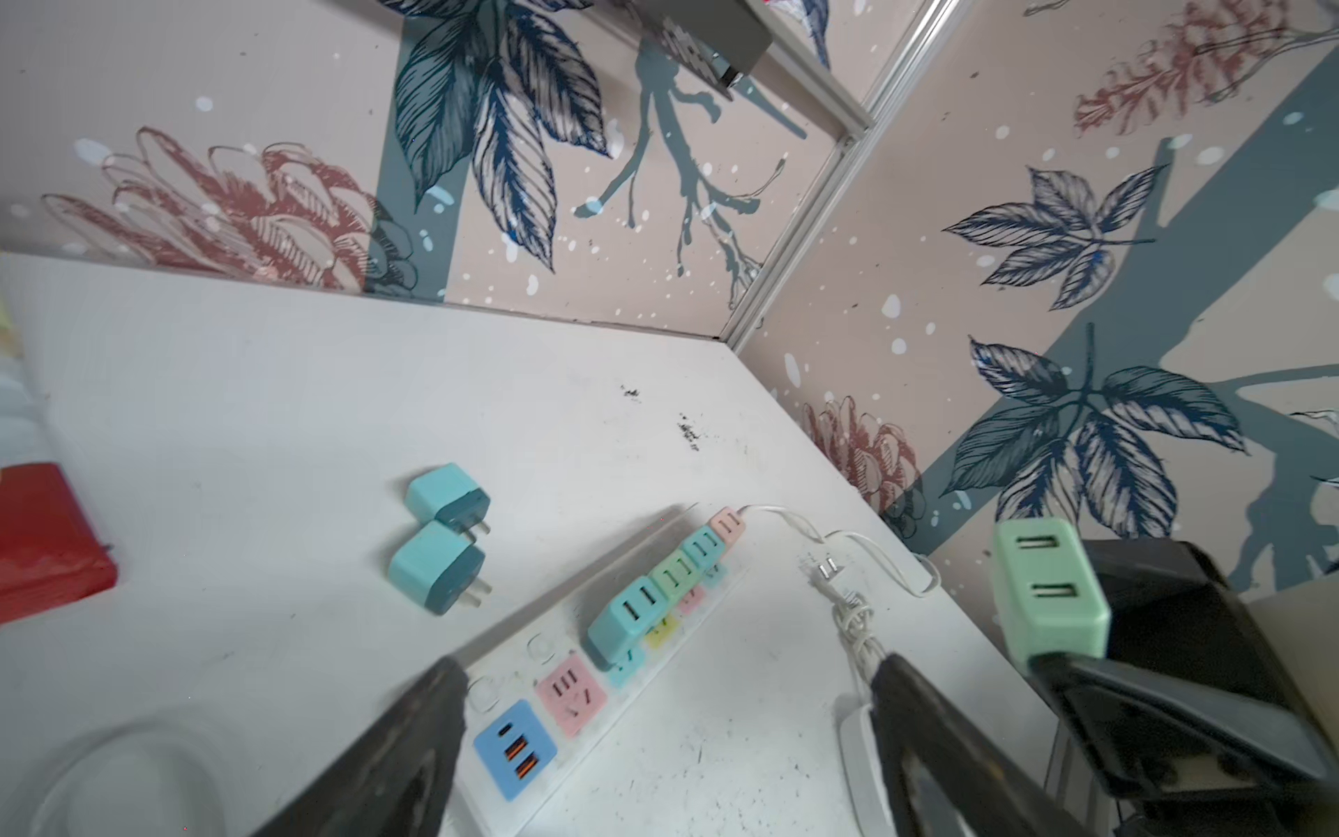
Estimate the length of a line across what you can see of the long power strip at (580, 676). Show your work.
True span ~ 7.8 cm
Endpoints: (525, 627), (622, 714)
Span in the image = sqrt((622 - 525)**2 + (714 - 627)**2) = 130 px
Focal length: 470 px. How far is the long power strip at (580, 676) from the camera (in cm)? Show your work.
Depth = focal length * true span / span in the image = 470 * 7.8 / 130 = 28.2 cm
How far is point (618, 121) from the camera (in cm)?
58.6
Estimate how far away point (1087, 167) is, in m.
0.573
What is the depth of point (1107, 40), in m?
0.555
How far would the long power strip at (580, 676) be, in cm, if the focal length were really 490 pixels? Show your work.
Depth = focal length * true span / span in the image = 490 * 7.8 / 130 = 29.4 cm
